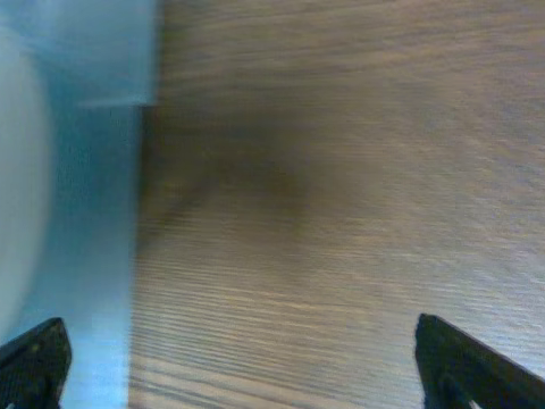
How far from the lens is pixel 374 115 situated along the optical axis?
166 mm

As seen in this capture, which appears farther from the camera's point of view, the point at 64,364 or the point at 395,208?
the point at 395,208

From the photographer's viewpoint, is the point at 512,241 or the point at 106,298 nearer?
the point at 512,241

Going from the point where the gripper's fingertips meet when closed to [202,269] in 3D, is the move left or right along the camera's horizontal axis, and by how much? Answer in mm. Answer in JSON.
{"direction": "left", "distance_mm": 24}

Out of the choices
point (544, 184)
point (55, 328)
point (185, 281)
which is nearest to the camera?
point (55, 328)

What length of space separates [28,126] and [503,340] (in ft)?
0.835

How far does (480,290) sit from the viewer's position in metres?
0.154

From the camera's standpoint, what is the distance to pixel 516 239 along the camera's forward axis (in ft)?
0.501

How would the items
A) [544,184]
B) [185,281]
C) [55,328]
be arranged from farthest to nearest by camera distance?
[185,281]
[544,184]
[55,328]

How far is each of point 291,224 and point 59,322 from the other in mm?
105

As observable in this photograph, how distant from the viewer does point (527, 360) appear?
5.88 inches

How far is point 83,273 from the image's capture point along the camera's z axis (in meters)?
0.188

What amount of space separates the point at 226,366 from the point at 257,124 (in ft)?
0.379

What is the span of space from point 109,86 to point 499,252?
20.0cm

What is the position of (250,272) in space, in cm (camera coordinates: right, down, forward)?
(-1.1, 3.2, 17.3)

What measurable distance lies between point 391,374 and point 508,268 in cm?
6.2

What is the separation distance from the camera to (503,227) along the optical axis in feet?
0.504

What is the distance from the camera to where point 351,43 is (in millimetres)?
169

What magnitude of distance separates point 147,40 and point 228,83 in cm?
5.5

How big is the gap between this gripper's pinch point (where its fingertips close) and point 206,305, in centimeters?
8.6

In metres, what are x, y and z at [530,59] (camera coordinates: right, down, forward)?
(0.101, -0.057, 0.155)

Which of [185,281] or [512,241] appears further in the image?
[185,281]

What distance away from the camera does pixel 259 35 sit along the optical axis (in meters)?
0.178

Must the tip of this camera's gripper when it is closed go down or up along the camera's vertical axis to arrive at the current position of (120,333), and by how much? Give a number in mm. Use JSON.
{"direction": "down", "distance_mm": 32}

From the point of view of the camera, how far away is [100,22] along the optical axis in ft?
0.640

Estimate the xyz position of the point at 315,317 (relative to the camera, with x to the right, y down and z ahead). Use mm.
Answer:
(18, 50, 166)

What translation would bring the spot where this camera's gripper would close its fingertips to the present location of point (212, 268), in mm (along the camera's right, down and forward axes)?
(-19, -4, 82)
